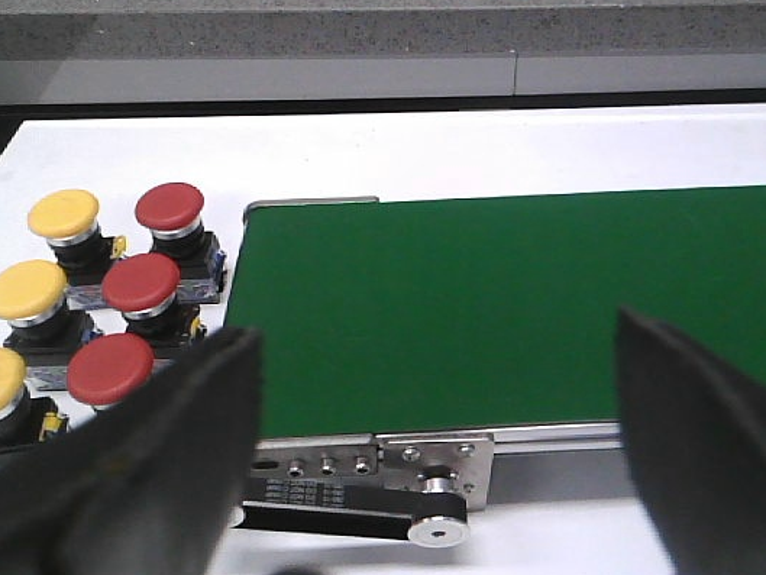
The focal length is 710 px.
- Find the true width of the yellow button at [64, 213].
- about 0.037 m
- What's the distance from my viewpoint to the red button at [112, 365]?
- about 0.332 m
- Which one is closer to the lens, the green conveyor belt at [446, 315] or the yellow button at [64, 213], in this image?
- the green conveyor belt
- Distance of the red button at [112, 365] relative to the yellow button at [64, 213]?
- about 0.123 m
